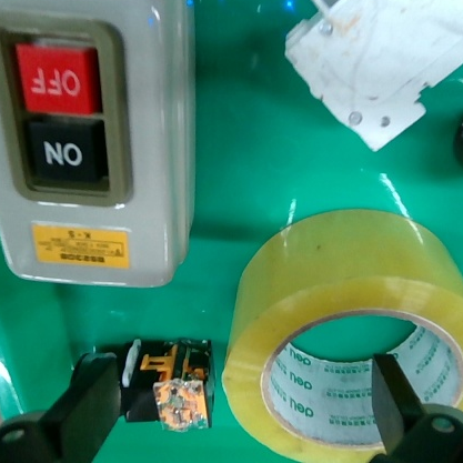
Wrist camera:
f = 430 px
The answer for where the tape seen at (353,262) is vertically in the image relative to the green tray seen at (272,147) is down.
The tape seen at (353,262) sits, compared with the green tray seen at (272,147), to the right in the photo.
